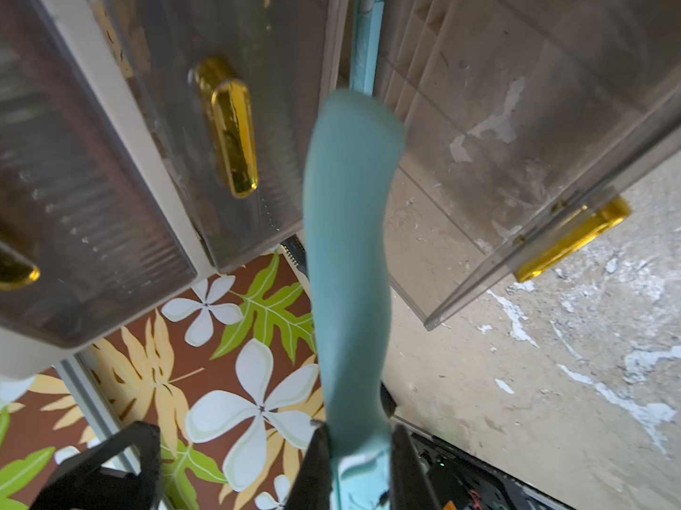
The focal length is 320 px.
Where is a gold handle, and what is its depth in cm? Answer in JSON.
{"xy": [224, 95], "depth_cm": 9.2}
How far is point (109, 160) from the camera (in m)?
0.100
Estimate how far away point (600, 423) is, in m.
0.218
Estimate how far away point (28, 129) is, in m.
0.082
